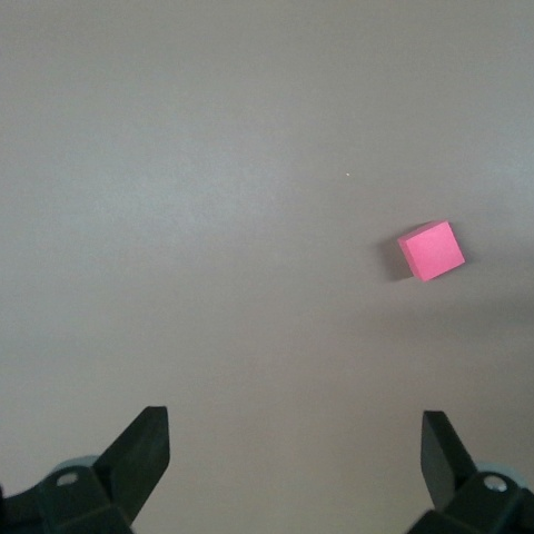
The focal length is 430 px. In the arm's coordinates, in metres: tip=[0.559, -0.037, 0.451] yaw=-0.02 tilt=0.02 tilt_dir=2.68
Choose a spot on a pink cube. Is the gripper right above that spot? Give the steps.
Pink cube: pixel (432, 250)
Going straight down, the gripper lands at: (322, 290)
Error right in the picture ~ 0.142 m
Error up in the picture ~ 0.056 m
Picture right, in the arm's axes = (cos(yaw), sin(yaw)) = (cos(-0.02), sin(-0.02)) = (1.000, -0.020)
Picture up, in the arm's axes = (-sin(yaw), cos(yaw)) = (0.020, 1.000)
Move = error right * picture right + error up * picture up = 0.142 * (1.000, -0.020) + 0.056 * (0.020, 1.000) = (0.143, 0.053) m
Goal = tip + move = (0.559, -0.037) + (0.143, 0.053) = (0.702, 0.016) m
Length of the move = sqrt(0.143**2 + 0.053**2) = 0.153 m
Lined up (within 0.02 m)? 0.153 >= 0.02, so no
